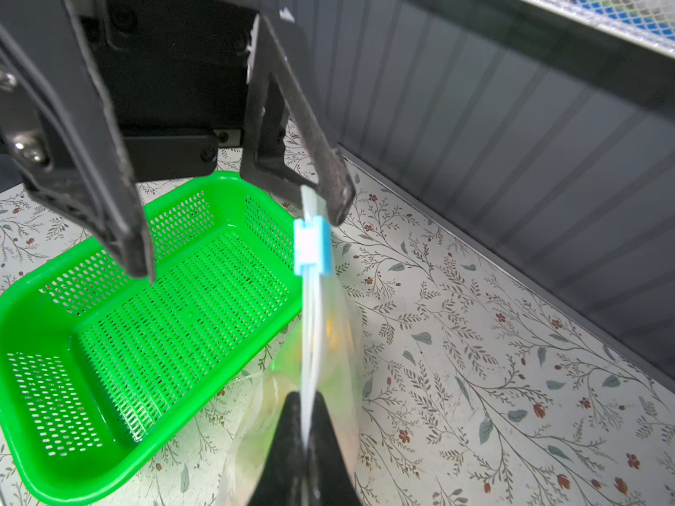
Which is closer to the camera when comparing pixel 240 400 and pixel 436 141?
pixel 240 400

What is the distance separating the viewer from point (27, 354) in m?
0.30

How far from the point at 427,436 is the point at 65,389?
465 mm

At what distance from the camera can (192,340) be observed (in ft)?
1.31

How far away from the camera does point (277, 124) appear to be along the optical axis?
0.424 ft

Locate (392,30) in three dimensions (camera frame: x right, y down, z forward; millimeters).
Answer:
(88, -346, 479)

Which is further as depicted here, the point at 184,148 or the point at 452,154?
the point at 452,154

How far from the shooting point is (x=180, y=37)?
97mm

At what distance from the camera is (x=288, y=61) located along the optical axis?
101 mm

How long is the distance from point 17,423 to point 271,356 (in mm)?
270

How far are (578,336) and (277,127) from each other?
1.944 feet

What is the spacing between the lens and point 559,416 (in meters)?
0.44

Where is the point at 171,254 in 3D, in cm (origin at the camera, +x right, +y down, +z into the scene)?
(-27.8, 0.2, 44.5)

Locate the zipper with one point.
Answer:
(312, 333)

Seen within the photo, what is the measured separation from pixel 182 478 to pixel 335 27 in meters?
0.71

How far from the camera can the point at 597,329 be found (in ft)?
1.73

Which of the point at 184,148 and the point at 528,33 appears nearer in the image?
the point at 184,148

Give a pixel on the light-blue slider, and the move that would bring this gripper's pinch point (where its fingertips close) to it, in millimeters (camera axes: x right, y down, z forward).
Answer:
(312,247), offset (4, -50, -8)

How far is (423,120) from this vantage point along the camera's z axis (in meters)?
0.53
